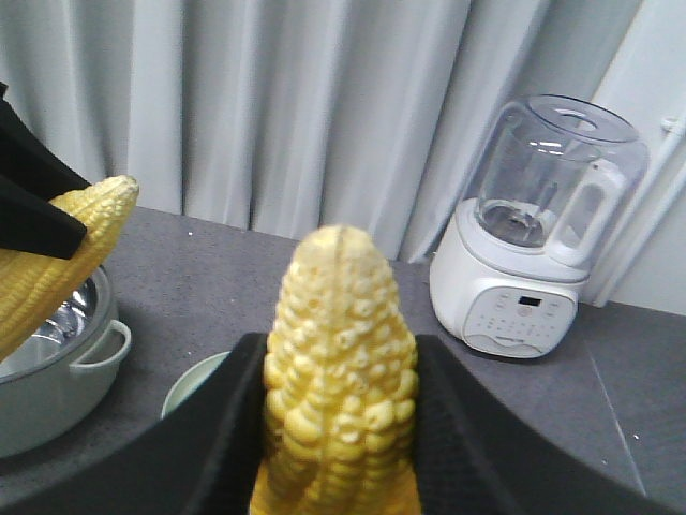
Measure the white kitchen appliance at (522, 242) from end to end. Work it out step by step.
Real size ≈ 37.7 cm
Endpoints: (472, 347), (590, 104)
Apparent size = sqrt((590 - 472)^2 + (347 - 104)^2) = 270 px
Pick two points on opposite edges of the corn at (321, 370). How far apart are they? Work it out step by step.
Real size ≈ 2.9 cm
Endpoints: (265, 370), (414, 370)
Apparent size = 414 - 265 = 149 px
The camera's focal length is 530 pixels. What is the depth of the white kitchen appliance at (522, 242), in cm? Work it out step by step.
Distance = focal length * real size / apparent size = 530 * 37.7 / 270 = 74.0 cm
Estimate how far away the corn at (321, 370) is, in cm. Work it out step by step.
Distance = focal length * real size / apparent size = 530 * 2.9 / 149 = 10.3 cm
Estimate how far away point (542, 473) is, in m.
0.071
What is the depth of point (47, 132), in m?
0.918
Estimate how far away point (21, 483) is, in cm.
54.8
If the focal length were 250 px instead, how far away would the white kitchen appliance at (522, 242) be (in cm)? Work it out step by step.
Distance = focal length * real size / apparent size = 250 * 37.7 / 270 = 34.9 cm
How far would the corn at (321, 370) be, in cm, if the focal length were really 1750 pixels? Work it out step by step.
Distance = focal length * real size / apparent size = 1750 * 2.9 / 149 = 34.1 cm
